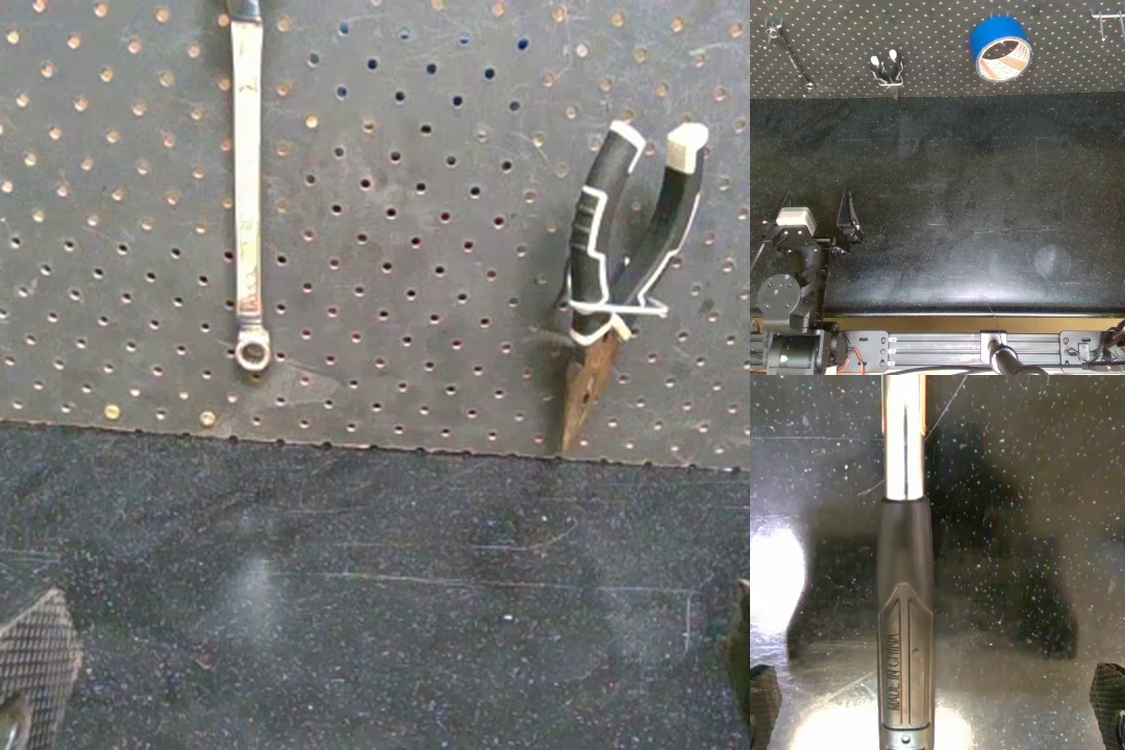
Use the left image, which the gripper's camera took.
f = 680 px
Prompt: Quick one: lateral offset from the jaws to the wrench @ [244, 188], in metres?
Response: 0.080 left

Prompt: Tell me the distance from the viewpoint to the wrench @ [244, 188]. Give it in metres. Digits only.
Response: 0.313

Prompt: Up or down, going by the wrist camera, to point the end effector at the wrench @ [244, 188]?
Response: up

